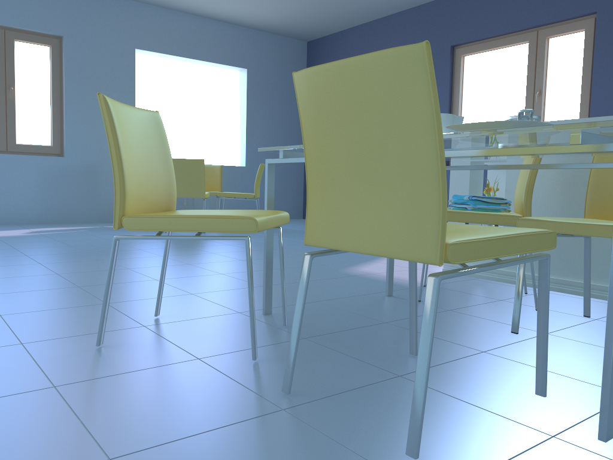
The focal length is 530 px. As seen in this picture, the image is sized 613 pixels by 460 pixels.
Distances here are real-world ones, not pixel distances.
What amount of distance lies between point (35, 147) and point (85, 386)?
507 centimetres

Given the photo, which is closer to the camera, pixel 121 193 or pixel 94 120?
pixel 121 193

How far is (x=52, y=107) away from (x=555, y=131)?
18.6ft

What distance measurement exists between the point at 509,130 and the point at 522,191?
4.15 feet

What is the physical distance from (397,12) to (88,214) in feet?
13.7

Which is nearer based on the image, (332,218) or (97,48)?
(332,218)

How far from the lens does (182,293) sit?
223cm

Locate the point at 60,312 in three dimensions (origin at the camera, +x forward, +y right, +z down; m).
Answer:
(1.85, -0.86, 0.29)

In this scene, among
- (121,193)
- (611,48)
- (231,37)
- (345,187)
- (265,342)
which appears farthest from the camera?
(231,37)

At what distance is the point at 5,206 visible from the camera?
536cm

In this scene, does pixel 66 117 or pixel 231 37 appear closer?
pixel 66 117

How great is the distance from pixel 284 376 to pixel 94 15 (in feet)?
18.8

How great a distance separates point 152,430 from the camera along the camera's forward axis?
0.99 meters

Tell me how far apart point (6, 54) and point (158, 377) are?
5.28 meters

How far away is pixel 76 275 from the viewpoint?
259 cm

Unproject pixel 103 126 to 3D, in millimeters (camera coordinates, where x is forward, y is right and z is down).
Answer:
(5881, -2252, -1151)

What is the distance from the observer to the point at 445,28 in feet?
18.4

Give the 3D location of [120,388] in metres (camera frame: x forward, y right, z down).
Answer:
(1.19, -0.42, 0.35)

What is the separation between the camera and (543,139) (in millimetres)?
1172

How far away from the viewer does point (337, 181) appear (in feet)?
3.49

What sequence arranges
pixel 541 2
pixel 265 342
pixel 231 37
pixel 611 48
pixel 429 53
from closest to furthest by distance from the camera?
pixel 429 53 < pixel 265 342 < pixel 611 48 < pixel 541 2 < pixel 231 37

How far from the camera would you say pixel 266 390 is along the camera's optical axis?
3.94 ft

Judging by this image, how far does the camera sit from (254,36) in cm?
696
